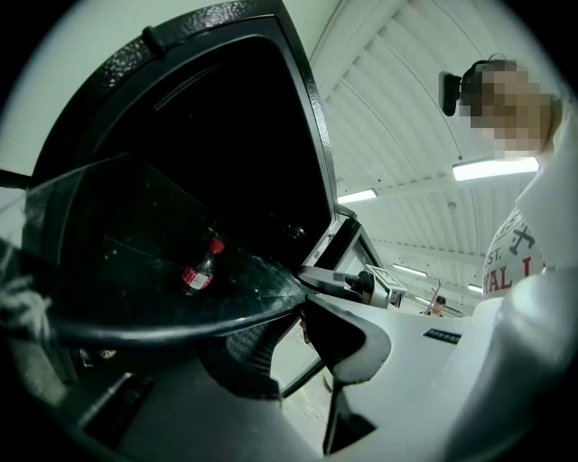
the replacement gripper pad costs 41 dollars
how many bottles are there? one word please one
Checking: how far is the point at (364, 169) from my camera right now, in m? 2.31 metres
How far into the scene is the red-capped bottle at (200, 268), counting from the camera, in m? 0.21 metres
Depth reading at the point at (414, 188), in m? 1.67 metres
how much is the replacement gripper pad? it costs 41 dollars.
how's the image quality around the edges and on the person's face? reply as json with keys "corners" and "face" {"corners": "dark", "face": "pixelated"}
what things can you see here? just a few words bottle, dark open compartment, person, ceiling lights
